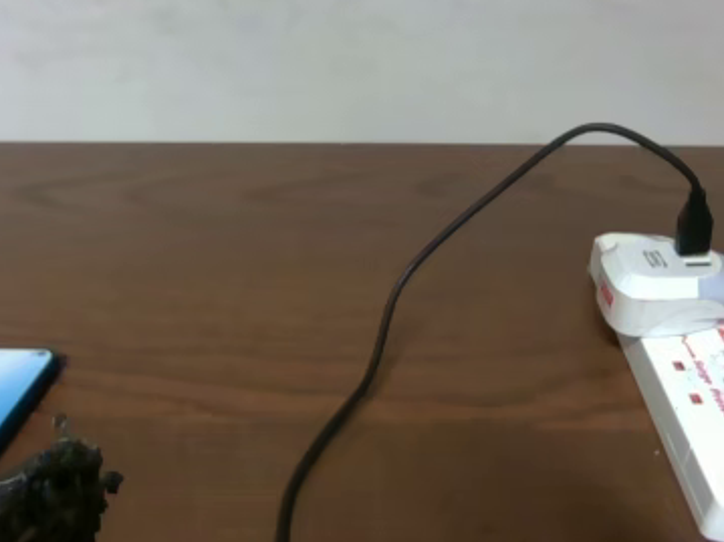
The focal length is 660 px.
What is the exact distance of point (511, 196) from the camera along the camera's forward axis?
20.31 inches

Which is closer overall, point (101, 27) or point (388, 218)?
point (388, 218)

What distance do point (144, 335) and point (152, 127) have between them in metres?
0.299

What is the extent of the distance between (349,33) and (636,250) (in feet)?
1.074

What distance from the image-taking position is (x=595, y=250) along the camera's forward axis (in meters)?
0.385

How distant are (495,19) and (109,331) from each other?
0.390 meters

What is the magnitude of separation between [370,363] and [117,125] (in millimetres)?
403

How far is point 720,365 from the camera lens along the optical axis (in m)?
0.310

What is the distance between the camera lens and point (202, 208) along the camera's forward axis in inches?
20.35

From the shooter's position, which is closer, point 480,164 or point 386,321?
point 386,321

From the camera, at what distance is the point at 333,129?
60.9 centimetres

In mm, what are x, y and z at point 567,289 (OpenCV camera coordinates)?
(132, 11, 411)

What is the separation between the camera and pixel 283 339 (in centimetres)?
38.0

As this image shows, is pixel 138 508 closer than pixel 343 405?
Yes

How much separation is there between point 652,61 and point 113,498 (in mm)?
526

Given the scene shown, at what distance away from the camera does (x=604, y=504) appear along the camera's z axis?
0.279 meters

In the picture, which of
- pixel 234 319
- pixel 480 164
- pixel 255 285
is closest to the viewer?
pixel 234 319

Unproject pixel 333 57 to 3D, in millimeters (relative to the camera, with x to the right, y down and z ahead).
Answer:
(-24, -189, 571)

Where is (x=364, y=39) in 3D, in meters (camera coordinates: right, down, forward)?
(0.003, -0.201, 0.560)

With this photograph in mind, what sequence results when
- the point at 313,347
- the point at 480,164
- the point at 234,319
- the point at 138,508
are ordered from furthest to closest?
the point at 480,164 → the point at 234,319 → the point at 313,347 → the point at 138,508

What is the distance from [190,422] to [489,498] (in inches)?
5.87

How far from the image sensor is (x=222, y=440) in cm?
32.0

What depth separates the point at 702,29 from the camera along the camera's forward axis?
53.2 centimetres
